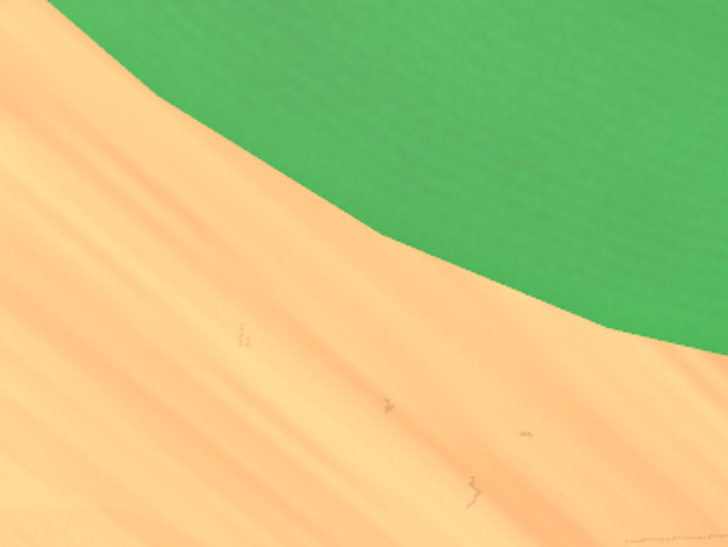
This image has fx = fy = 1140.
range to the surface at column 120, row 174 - 123mm
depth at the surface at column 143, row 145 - 122mm
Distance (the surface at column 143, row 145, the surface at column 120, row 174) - 4mm
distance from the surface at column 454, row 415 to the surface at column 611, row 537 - 26mm
